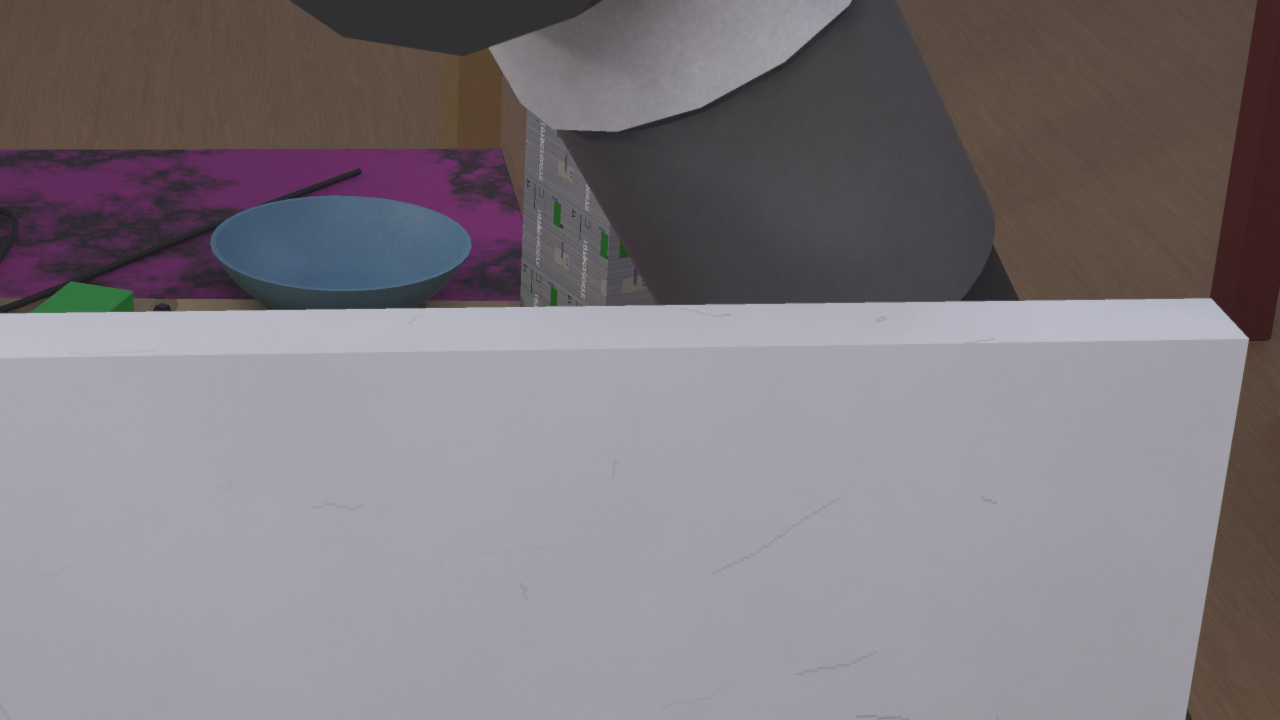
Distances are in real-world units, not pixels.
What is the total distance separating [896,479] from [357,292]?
2.961ft

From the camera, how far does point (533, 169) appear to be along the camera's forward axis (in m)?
1.37

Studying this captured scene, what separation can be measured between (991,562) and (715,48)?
115mm

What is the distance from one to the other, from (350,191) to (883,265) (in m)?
1.14

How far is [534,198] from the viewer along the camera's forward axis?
137.2 cm

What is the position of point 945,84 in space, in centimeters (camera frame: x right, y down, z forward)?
(49.4, -44.6, 397.3)

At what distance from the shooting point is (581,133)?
1.591 ft

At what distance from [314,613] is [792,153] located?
5.01 inches

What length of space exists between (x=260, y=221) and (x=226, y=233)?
3.4 cm

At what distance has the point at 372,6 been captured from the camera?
431mm

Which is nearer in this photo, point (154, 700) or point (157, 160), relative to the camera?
point (154, 700)

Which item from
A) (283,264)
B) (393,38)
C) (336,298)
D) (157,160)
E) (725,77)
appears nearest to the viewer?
(393,38)

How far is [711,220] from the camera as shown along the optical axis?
48.4cm

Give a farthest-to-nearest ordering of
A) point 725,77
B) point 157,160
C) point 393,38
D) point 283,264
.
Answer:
point 157,160 > point 283,264 > point 725,77 > point 393,38

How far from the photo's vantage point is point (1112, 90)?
13.092 feet

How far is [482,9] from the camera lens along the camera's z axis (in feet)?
1.39

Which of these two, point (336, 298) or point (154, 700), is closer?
point (154, 700)

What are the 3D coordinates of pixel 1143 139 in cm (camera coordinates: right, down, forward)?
(77.3, -33.8, 376.9)

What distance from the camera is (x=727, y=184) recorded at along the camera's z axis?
1.569 feet

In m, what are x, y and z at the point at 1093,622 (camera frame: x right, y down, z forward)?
(0.091, 0.053, 0.493)

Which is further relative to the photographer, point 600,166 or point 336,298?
point 336,298

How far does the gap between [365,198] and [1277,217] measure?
178.6 centimetres

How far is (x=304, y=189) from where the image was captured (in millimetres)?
1583
